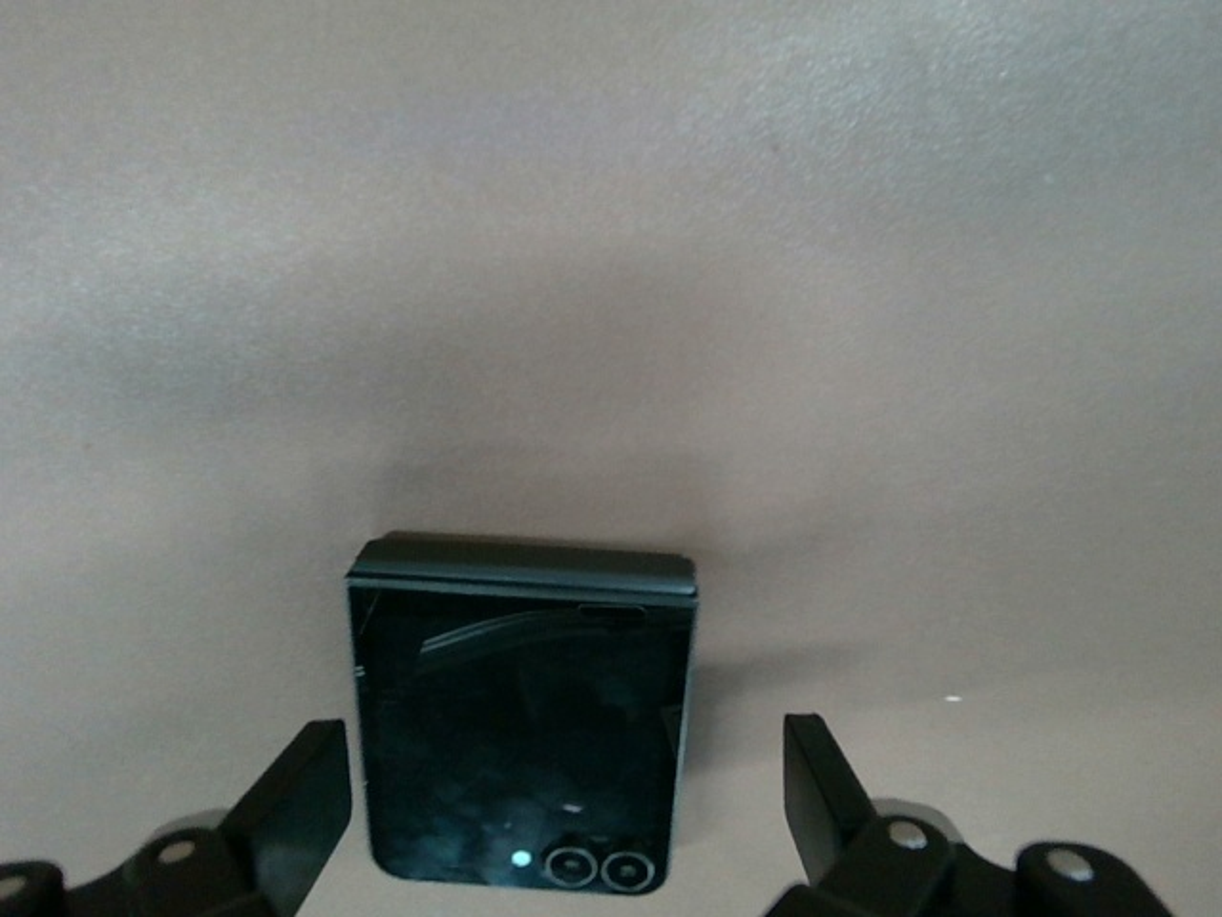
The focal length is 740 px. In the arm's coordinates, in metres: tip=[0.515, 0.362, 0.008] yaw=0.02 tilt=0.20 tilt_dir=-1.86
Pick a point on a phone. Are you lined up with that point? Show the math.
Phone: pixel (520, 715)
Where the gripper would land: (566, 730)
Error right in the picture: about -0.010 m
Error up in the picture: about 0.008 m
Picture right, in the arm's axes = (cos(yaw), sin(yaw)) = (cos(0.02), sin(0.02)) = (1.000, 0.020)
Picture up, in the arm's axes = (-sin(yaw), cos(yaw)) = (-0.020, 1.000)
Move = error right * picture right + error up * picture up = -0.010 * (1.000, 0.020) + 0.008 * (-0.020, 1.000) = (-0.010, 0.008) m
Target = tip + move = (0.515, 0.362) + (-0.010, 0.008) = (0.505, 0.370) m
Distance to move = sqrt((-0.010)^2 + 0.008^2) = 0.013 m
Lined up (within 0.02 m)? 0.013 < 0.02, so yes
